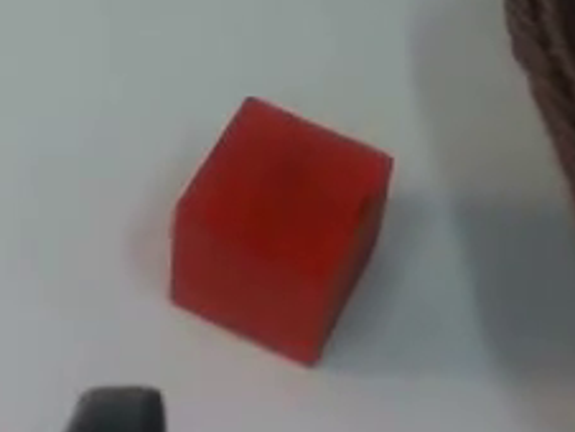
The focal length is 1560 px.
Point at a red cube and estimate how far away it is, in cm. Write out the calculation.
Location: (278, 219)
Edge pixels: (228, 326), (321, 128)
Size in pixels = sqrt((321 - 228)**2 + (326 - 128)**2) = 219 px
True size ~ 6.5 cm
Depth = focal length * true size / size in pixels = 1560 * 6.5 / 219 = 46.3 cm
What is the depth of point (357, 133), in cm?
52.0
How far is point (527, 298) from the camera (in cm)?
48.1
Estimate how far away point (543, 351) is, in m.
0.47
